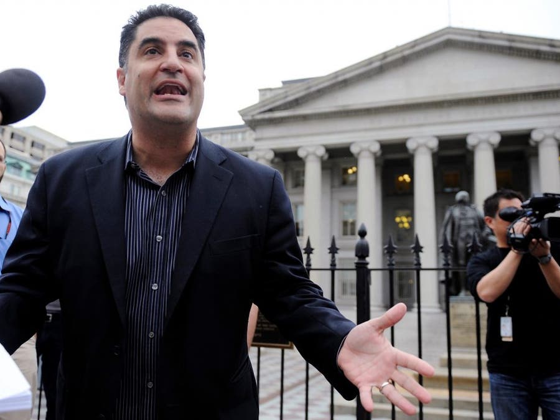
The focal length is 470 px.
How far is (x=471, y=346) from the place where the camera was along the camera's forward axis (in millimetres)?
10347

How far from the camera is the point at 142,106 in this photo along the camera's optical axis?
2.04m

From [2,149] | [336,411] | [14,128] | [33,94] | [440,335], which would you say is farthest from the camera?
[14,128]

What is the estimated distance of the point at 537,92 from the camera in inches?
1148

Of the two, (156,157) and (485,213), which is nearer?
(156,157)

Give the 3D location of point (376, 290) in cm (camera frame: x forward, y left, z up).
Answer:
(3419, -689, -579)

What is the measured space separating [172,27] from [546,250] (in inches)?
113

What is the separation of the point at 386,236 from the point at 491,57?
49.2 feet

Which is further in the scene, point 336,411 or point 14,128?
point 14,128

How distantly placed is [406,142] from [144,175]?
105ft

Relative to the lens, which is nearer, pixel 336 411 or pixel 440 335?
pixel 336 411

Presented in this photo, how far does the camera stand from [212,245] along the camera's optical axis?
1907 millimetres

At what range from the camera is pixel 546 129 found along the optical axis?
1157 inches

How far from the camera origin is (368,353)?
1.66 m

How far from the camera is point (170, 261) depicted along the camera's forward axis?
76.7 inches

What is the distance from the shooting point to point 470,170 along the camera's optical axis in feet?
120

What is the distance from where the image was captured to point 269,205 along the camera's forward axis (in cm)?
212

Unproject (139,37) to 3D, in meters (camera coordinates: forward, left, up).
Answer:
(2.13, 0.65, 0.79)

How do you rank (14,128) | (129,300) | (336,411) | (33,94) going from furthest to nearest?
(14,128)
(336,411)
(129,300)
(33,94)

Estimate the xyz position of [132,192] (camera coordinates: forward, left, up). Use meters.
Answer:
(2.08, 0.66, 0.08)

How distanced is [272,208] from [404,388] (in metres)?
0.93

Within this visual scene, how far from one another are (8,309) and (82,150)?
823 mm

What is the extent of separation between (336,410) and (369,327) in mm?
6958
